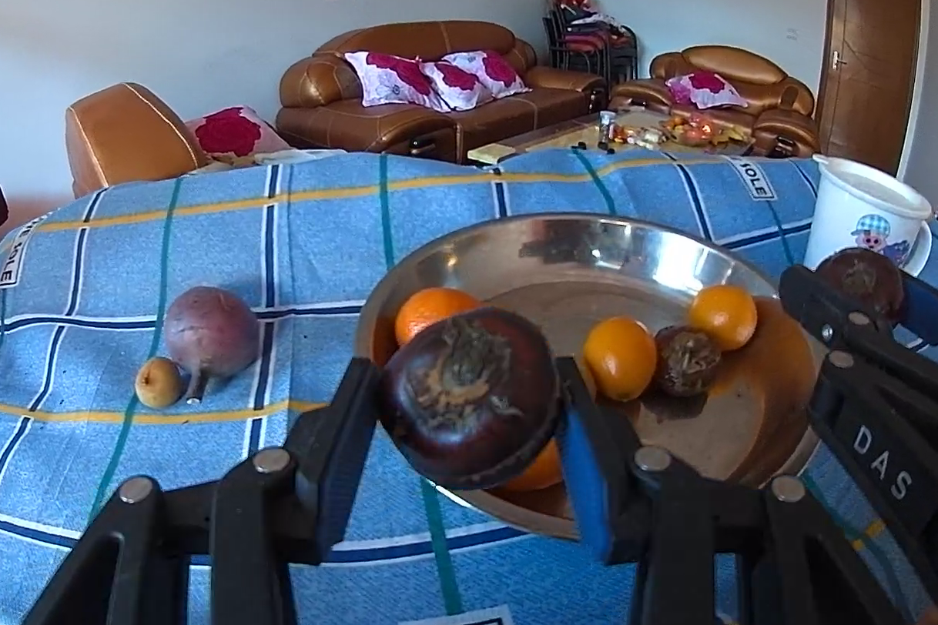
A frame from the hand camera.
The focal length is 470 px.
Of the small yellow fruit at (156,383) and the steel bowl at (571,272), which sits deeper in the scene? the steel bowl
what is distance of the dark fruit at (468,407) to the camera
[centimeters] about 9.5 centimeters
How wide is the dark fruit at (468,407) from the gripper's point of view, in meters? about 0.040 meters
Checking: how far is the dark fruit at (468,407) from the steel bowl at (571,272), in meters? about 0.223 meters
